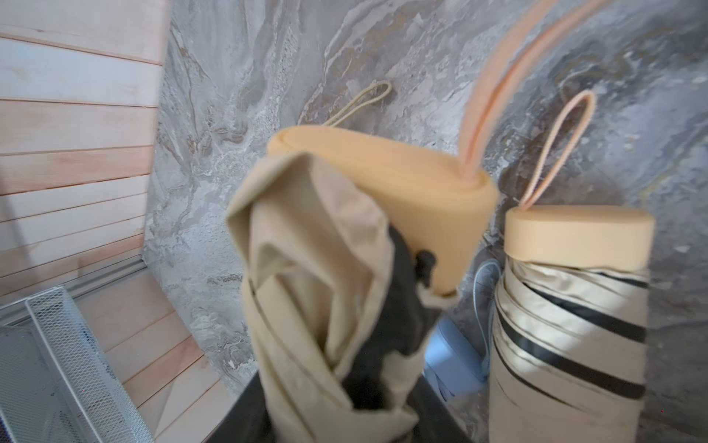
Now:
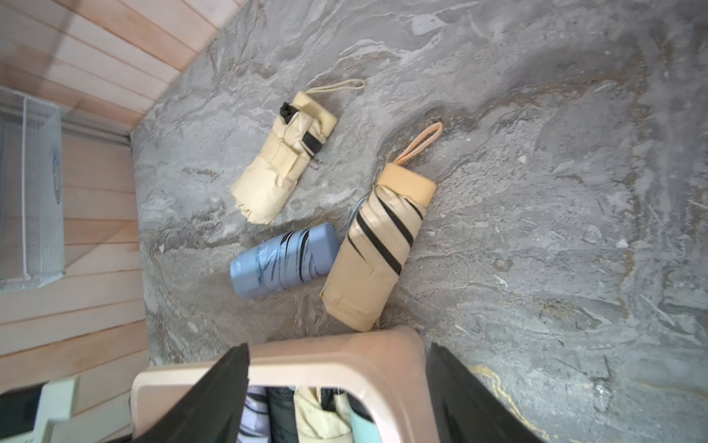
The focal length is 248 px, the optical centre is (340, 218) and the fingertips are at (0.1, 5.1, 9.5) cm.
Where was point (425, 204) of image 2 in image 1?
[650, 264]
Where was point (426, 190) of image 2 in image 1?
[642, 242]
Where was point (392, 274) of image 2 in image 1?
[633, 406]
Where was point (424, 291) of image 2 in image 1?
[683, 384]
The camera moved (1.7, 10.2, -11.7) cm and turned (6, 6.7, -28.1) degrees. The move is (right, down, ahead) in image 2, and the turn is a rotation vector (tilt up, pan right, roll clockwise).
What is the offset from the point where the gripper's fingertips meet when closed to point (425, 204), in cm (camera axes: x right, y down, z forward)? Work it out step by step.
Same point in image 1: (650, 264)
Lens distortion: small
Corrected for the turn = (650, 264) rotated by (-6, -6.7, 28.1) degrees = (542, 410)
Parallax in y = 410 - 204 = 206 px
Pixels from centre = 410 - 218 = 192 px
Depth = (focal length * move down - pixels from centre * move ahead) / parallax = (248 * 10.2 - 192 * (-11.7)) / 206 = (2529.6 - (-2246.4)) / 206 = 4776 / 206 = 23.2 cm
Right of the camera ≈ 8.1 cm
Down from the camera ≈ -1.2 cm
Offset = (right, down, depth) - fingertips = (8.1, -1.2, 23.2) - (0.1, 5.1, 9.5) = (8.0, -6.3, 13.7) cm
Would closing now pinch that exact spot? no
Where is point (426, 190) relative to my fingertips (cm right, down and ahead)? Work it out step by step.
Same point in image 1: (642, 242)
Lens distortion: small
Corrected for the turn = (642, 242) rotated by (-6, -6.7, 28.1) degrees = (543, 387)
Parallax in y = 387 - 190 = 197 px
Pixels from centre = 387 - 218 = 169 px
Depth = (focal length * move down - pixels from centre * move ahead) / parallax = (248 * 10.2 - 169 * (-11.7)) / 197 = (2529.6 - (-1977.3)) / 197 = 4506.9 / 197 = 22.9 cm
Right of the camera ≈ 8.0 cm
Down from the camera ≈ -2.4 cm
Offset = (right, down, depth) - fingertips = (8.0, -2.4, 22.9) - (0.1, 5.1, 9.5) = (7.9, -7.5, 13.4) cm
Would closing now pinch that exact spot? no
